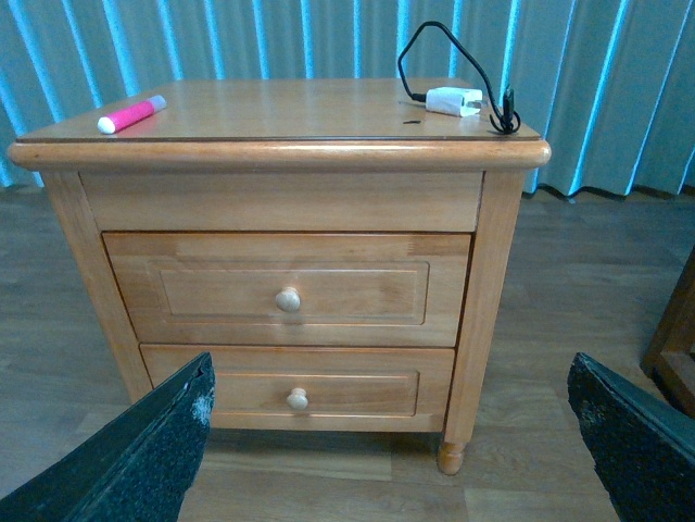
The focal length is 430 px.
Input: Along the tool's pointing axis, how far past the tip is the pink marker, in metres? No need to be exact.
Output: 0.37m
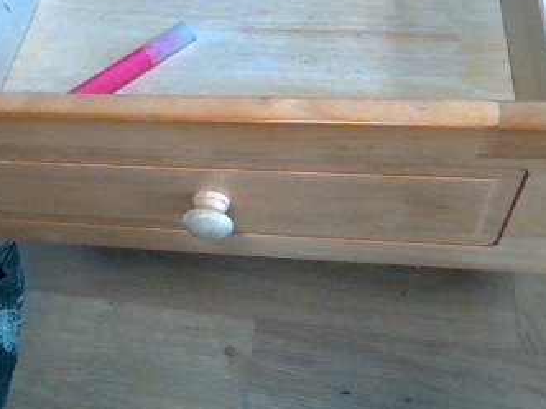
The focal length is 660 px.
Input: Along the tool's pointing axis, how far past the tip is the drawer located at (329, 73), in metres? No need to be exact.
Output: 0.30m
